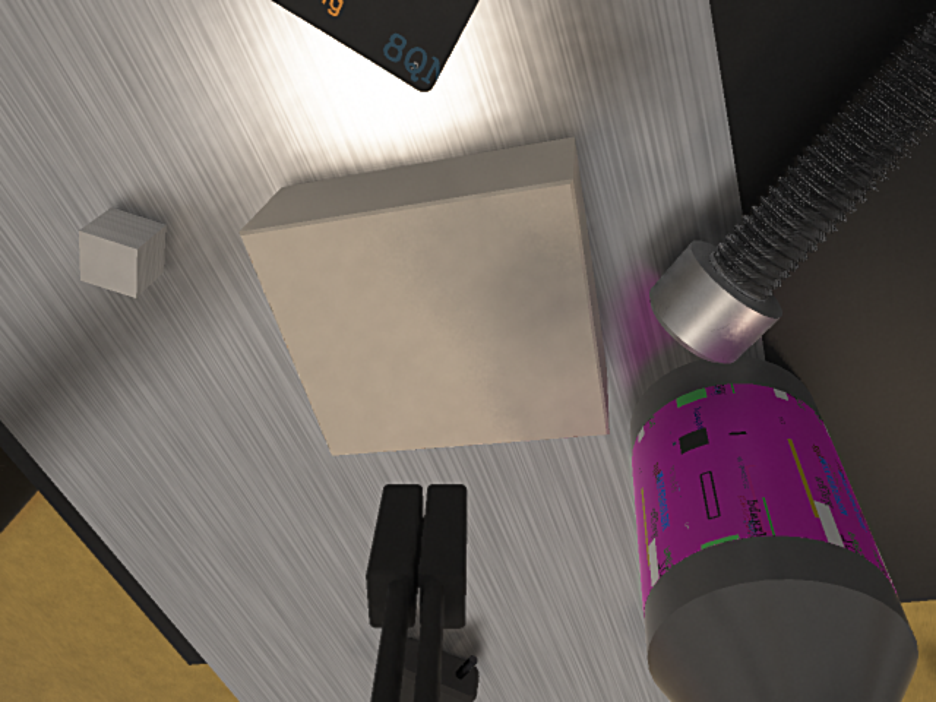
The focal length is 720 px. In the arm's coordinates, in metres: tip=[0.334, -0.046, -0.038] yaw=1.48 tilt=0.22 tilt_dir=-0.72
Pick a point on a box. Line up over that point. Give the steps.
Box: at (439, 300)
Where the gripper would land: (465, 349)
Error right in the picture ≈ -0.007 m
Error up in the picture ≈ 0.014 m
Picture right, in the arm's axes = (cos(yaw), sin(yaw)) = (cos(1.48), sin(1.48)) = (0.091, 0.996)
Picture up, in the arm's axes = (-sin(yaw), cos(yaw)) = (-0.996, 0.091)
Move = error right × picture right + error up × picture up = -0.007 × (0.091, 0.996) + 0.014 × (-0.996, 0.091) = (-0.015, -0.006) m
Goal = tip + move = (0.334, -0.046) + (-0.015, -0.006) = (0.319, -0.052) m
Length of the move = √((-0.015)² + (-0.006)²) = 0.016 m
Lined up to begin with (within 0.02 m)? 0.016 < 0.02, so yes
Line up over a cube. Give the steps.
Cube: at (122, 252)
Where the gripper would land: (465, 349)
Error right in the picture ≈ -0.106 m
Error up in the picture ≈ 0.015 m
Picture right, in the arm's axes = (cos(yaw), sin(yaw)) = (cos(1.48), sin(1.48)) = (0.091, 0.996)
Picture up, in the arm's axes = (-sin(yaw), cos(yaw)) = (-0.996, 0.091)
Move = error right × picture right + error up × picture up = -0.106 × (0.091, 0.996) + 0.015 × (-0.996, 0.091) = (-0.025, -0.104) m
Goal = tip + move = (0.334, -0.046) + (-0.025, -0.104) = (0.309, -0.150) m
Length of the move = √((-0.025)² + (-0.104)²) = 0.107 m
Lined up to begin with (within 0.02 m)? 0.107 ≥ 0.02, so no
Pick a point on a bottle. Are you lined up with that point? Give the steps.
Bottle: at (758, 547)
Where the gripper would land: (465, 349)
Error right in the picture ≈ 0.073 m
Error up in the picture ≈ -0.020 m
Picture right, in the arm's axes = (cos(yaw), sin(yaw)) = (cos(1.48), sin(1.48)) = (0.091, 0.996)
Picture up, in the arm's axes = (-sin(yaw), cos(yaw)) = (-0.996, 0.091)
Move = error right × picture right + error up × picture up = 0.073 × (0.091, 0.996) + (-0.020) × (-0.996, 0.091) = (0.027, 0.071) m
Goal = tip + move = (0.334, -0.046) + (0.027, 0.071) = (0.361, 0.025) m
Length of the move = √(0.027² + 0.071²) = 0.076 m
Lined up (within 0.02 m)? 0.076 ≥ 0.02, so no
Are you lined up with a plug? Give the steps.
Plug: at (452, 679)
Where the gripper would land: (465, 349)
Error right in the picture ≈ -0.011 m
Error up in the picture ≈ -0.195 m
Picture right, in the arm's axes = (cos(yaw), sin(yaw)) = (cos(1.48), sin(1.48)) = (0.091, 0.996)
Picture up, in the arm's axes = (-sin(yaw), cos(yaw)) = (-0.996, 0.091)
Move = error right × picture right + error up × picture up = -0.011 × (0.091, 0.996) + (-0.195) × (-0.996, 0.091) = (0.193, -0.029) m
Goal = tip + move = (0.334, -0.046) + (0.193, -0.029) = (0.527, -0.075) m
Length of the move = √(0.193² + (-0.029)²) = 0.195 m
Lined up (within 0.02 m)? 0.195 ≥ 0.02, so no
